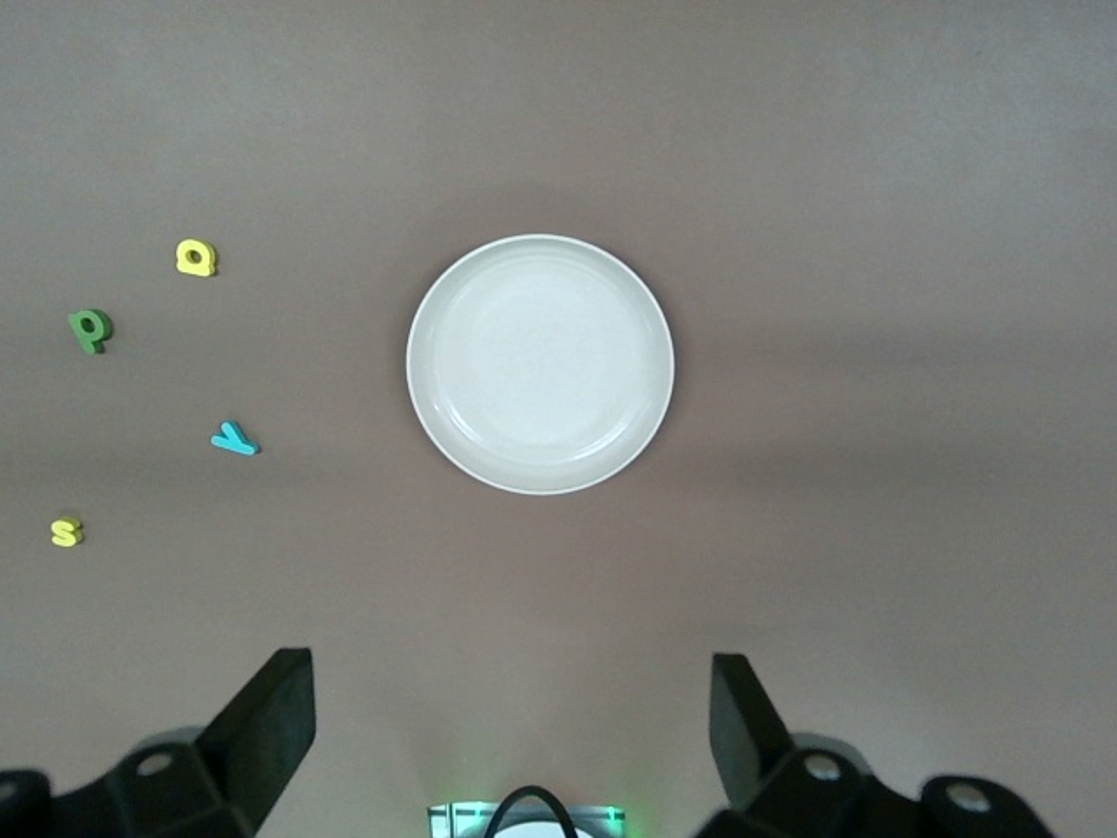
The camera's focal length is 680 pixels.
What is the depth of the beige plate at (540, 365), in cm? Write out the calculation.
Real span ≈ 19.9 cm
Opposite edges: (405, 364), (674, 364)
Span in pixels = 674 − 405 = 269 px
Distance from the camera = focal length × real span ÷ span in pixels = 680 × 19.9 ÷ 269 = 50.3 cm
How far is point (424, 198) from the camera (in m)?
0.485
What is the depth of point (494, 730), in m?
0.643
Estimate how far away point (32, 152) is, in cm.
47.9
